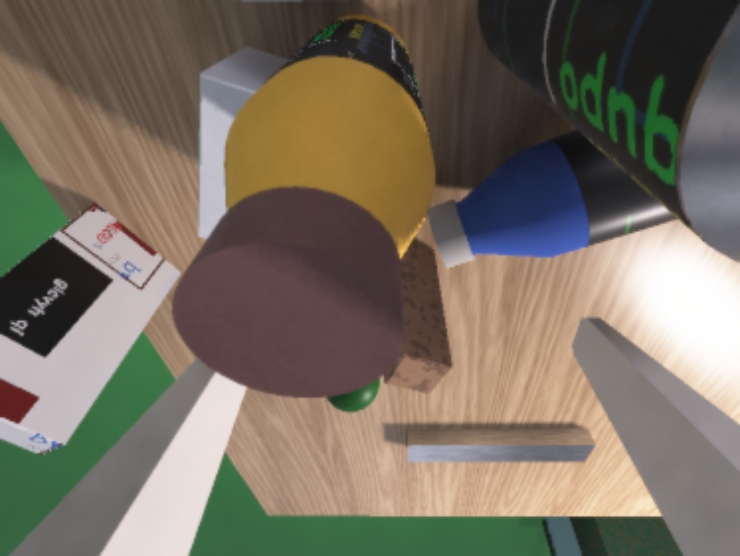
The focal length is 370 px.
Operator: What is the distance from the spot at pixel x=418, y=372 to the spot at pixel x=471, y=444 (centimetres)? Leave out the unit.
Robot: 21.9
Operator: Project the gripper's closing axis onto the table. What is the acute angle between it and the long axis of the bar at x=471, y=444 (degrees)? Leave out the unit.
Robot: 3
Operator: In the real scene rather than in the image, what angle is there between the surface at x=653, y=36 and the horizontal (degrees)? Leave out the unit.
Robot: 90
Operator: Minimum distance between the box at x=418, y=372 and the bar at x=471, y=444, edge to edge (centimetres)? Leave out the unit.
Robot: 18.5
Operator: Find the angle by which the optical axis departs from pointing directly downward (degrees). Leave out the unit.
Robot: 41
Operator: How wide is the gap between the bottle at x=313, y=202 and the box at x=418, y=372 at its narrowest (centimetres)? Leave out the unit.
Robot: 6.1
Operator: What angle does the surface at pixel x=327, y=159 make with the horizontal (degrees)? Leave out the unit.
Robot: 70
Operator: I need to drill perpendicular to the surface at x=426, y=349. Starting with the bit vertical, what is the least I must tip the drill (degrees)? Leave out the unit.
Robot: 89
